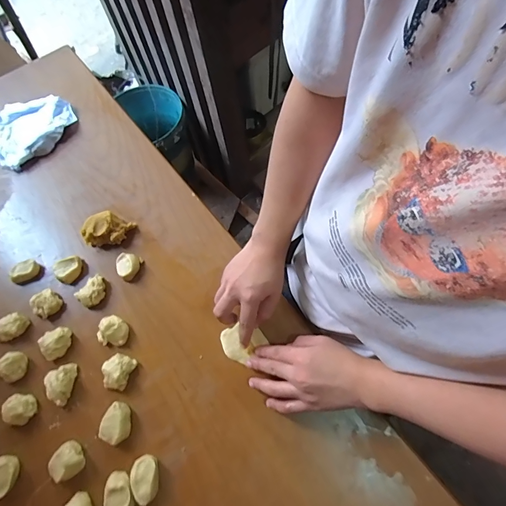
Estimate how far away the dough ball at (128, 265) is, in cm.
58.3
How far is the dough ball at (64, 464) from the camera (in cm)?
45.7
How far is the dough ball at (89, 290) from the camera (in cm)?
56.3
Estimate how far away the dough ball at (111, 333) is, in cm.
53.0
